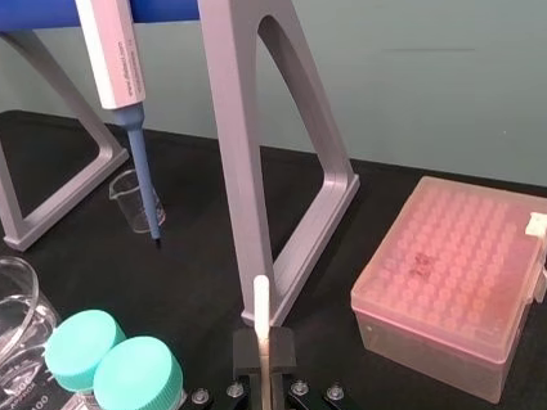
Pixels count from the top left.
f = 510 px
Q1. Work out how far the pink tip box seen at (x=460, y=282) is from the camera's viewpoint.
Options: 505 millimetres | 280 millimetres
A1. 280 millimetres

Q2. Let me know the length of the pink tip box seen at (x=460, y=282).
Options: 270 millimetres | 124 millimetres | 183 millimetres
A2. 124 millimetres

